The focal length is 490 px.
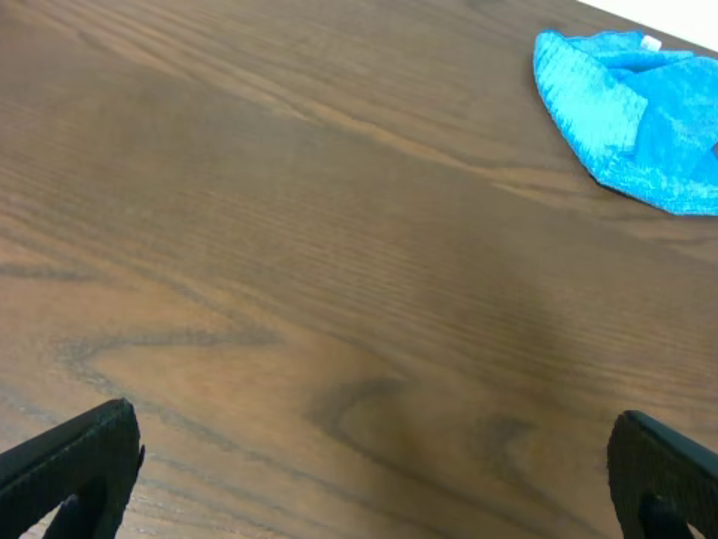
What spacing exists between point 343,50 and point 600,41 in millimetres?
280

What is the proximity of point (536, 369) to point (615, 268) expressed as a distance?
0.386 feet

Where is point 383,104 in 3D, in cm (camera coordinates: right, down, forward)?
(2.1, -14.0, 40.8)

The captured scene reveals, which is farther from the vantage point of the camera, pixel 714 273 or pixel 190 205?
pixel 714 273

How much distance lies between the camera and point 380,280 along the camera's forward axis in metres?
0.319

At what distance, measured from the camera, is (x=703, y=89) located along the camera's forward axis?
1.519ft

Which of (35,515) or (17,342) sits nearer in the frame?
(35,515)

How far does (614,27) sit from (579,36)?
0.216ft

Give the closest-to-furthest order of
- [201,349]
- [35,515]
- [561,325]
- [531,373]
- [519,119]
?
[35,515] → [201,349] → [531,373] → [561,325] → [519,119]

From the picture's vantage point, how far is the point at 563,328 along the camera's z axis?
32.6 cm

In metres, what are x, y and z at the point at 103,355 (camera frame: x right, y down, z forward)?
(-0.137, 0.046, 0.263)

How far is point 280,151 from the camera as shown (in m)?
0.360

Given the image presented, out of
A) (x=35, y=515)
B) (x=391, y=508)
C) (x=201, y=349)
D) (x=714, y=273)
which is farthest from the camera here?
(x=714, y=273)

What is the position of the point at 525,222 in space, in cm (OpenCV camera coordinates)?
(12.8, -3.6, 36.9)

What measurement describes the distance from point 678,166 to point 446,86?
21.5 cm

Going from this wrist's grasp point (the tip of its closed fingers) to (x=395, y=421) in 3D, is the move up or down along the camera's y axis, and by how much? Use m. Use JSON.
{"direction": "down", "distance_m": 0.051}

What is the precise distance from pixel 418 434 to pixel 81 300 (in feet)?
0.670

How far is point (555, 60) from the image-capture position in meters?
0.456

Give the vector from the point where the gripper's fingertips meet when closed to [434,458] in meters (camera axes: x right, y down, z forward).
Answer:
(0.040, 0.070, 0.172)

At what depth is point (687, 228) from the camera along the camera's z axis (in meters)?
0.399

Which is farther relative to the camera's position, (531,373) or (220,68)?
(220,68)

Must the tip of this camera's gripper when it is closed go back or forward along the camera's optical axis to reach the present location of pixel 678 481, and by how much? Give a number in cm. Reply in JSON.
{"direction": "back", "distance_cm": 2.1}

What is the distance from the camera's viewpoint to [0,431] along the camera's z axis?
0.778ft

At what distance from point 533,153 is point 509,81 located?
0.305 ft

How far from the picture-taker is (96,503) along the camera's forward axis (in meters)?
0.084

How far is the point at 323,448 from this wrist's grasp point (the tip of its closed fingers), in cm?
17.7

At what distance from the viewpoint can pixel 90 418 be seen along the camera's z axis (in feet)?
0.276
